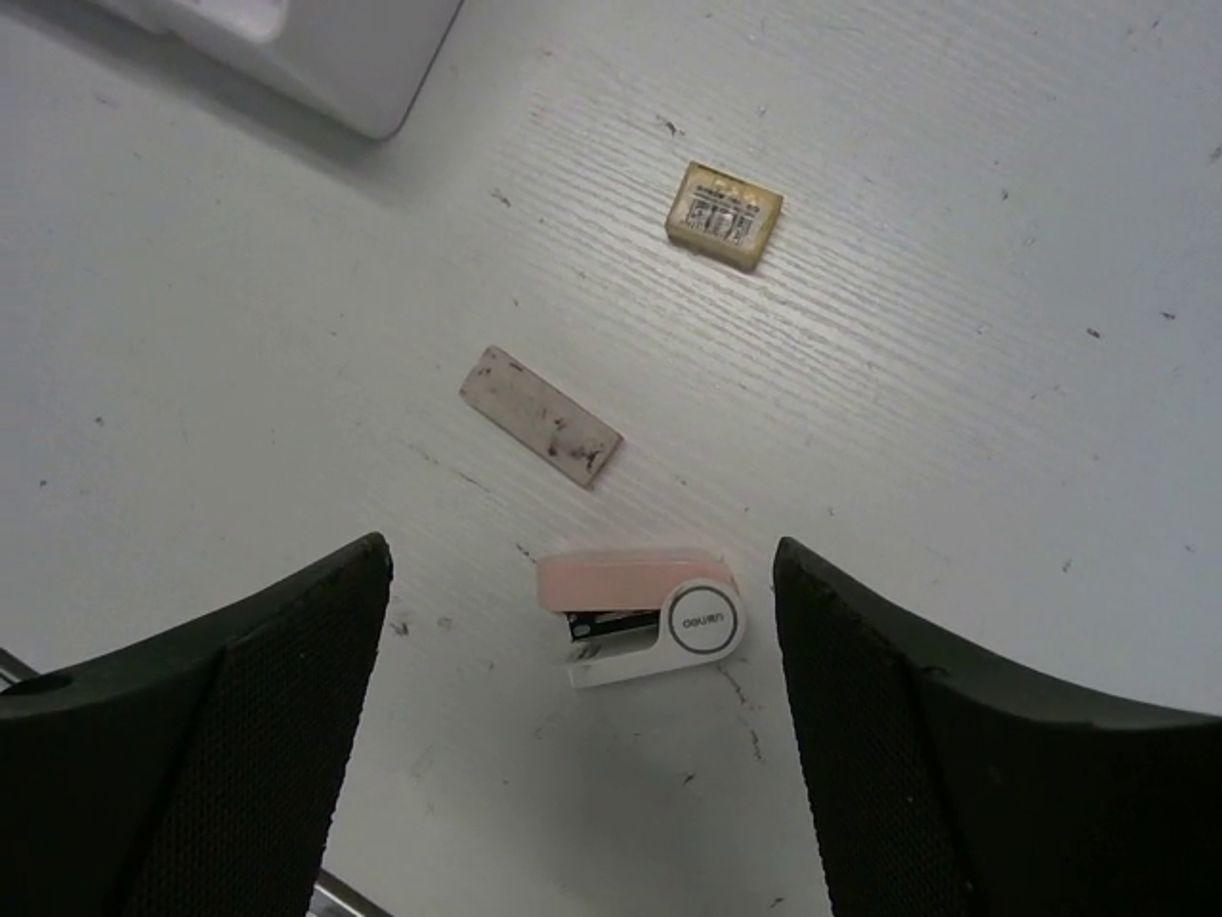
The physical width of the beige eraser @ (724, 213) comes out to 0.032m.
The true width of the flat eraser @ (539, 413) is 0.021m.
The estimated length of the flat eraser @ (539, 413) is 0.055m.
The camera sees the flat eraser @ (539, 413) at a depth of 0.247m.
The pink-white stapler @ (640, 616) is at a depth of 0.235m.
